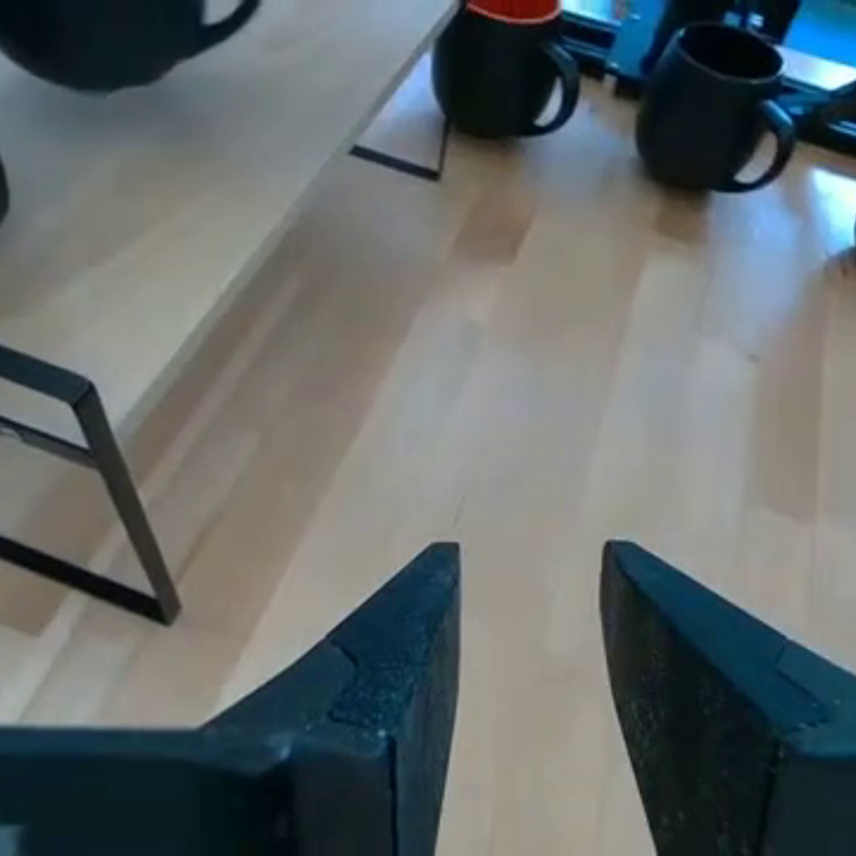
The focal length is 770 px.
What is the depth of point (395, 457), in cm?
45.7
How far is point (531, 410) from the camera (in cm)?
49.2
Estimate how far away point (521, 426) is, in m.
0.48
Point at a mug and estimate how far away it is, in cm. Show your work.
Pixel: (712, 108)
Edge pixels: (642, 104), (782, 111)
Size in the image = √((782 - 642)² + (111 - 104)²) = 140 px
Physical size ≈ 10.6 cm
Distance from the camera = focal length · physical size / size in the image = 770 · 10.6 / 140 = 58.3 cm
